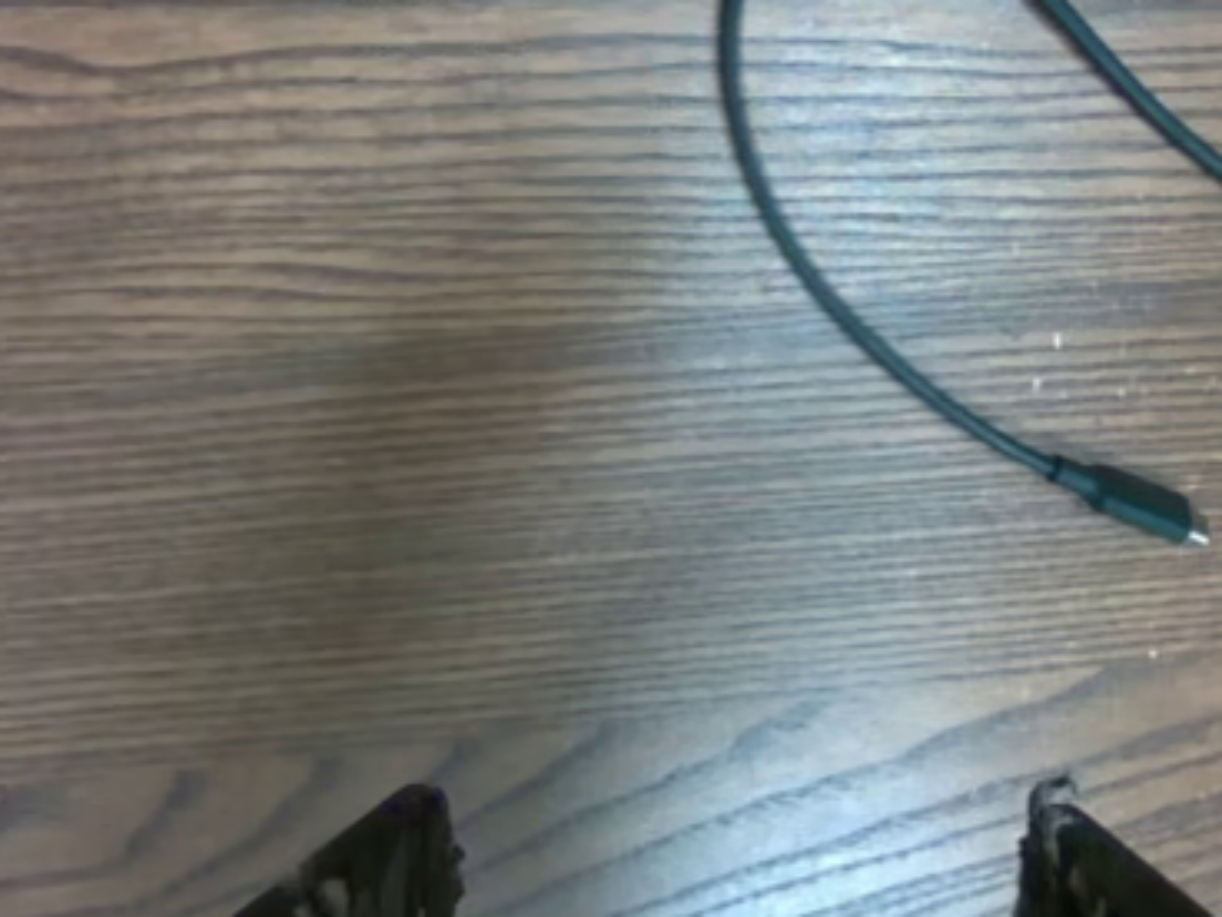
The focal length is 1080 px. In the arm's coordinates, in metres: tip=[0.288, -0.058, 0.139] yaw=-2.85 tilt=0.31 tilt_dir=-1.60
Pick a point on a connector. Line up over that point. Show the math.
Connector: pixel (1130, 500)
Going straight down, the gripper lands at: (682, 514)
Error right in the image ≈ 0.103 m
Error up in the image ≈ 0.003 m
Image right, in the arm's axes = (cos(yaw), sin(yaw)) = (cos(-2.85), sin(-2.85)) = (-0.958, -0.287)
Image up, in the arm's axes = (-sin(yaw), cos(yaw)) = (0.287, -0.958)
Move = error right × image right + error up × image up = 0.103 × (-0.958, -0.287) + 0.003 × (0.287, -0.958) = (-0.098, -0.032) m
Target = tip + move = (0.288, -0.058) + (-0.098, -0.032) = (0.190, -0.090) m
Distance to move = √((-0.098)² + (-0.032)²) = 0.103 m
Lined up before moving (within 0.02 m)? 0.103 ≥ 0.02, so no
